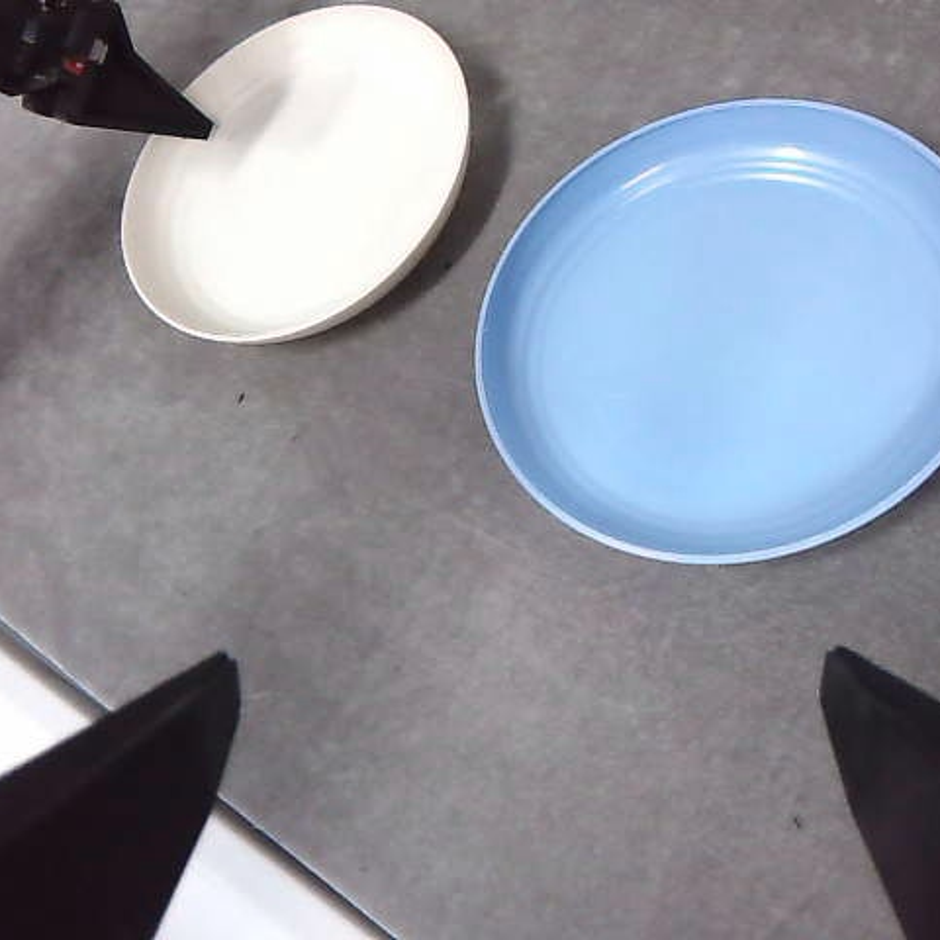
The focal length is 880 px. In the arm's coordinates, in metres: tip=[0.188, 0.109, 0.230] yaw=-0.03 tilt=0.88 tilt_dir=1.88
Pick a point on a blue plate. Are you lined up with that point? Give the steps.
Blue plate: pixel (743, 324)
Going straight down, the gripper lands at: (758, 807)
Error right in the picture: about 0.015 m
Error up in the picture: about 0.182 m
Picture right, in the arm's axes = (cos(yaw), sin(yaw)) = (cos(-0.03), sin(-0.03)) = (1.000, -0.030)
Picture up, in the arm's axes = (-sin(yaw), cos(yaw)) = (0.030, 1.000)
Move = error right * picture right + error up * picture up = 0.015 * (1.000, -0.030) + 0.182 * (0.030, 1.000) = (0.020, 0.182) m
New position = tip + move = (0.188, 0.109) + (0.020, 0.182) = (0.208, 0.291) m
Length of the move = sqrt(0.020^2 + 0.182^2) = 0.183 m
Lined up (within 0.02 m)? 0.183 >= 0.02, so no
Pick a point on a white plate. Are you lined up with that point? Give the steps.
White plate: pixel (290, 167)
Going straight down, the gripper lands at: (758, 807)
Error right in the picture: about -0.208 m
Error up in the picture: about 0.321 m
Picture right, in the arm's axes = (cos(yaw), sin(yaw)) = (cos(-0.03), sin(-0.03)) = (1.000, -0.030)
Picture up, in the arm's axes = (-sin(yaw), cos(yaw)) = (0.030, 1.000)
Move = error right * picture right + error up * picture up = -0.208 * (1.000, -0.030) + 0.321 * (0.030, 1.000) = (-0.198, 0.327) m
New position = tip + move = (0.188, 0.109) + (-0.198, 0.327) = (-0.010, 0.436) m
Length of the move = sqrt((-0.198)^2 + 0.327^2) = 0.382 m
Lined up (within 0.02 m)? 0.382 >= 0.02, so no
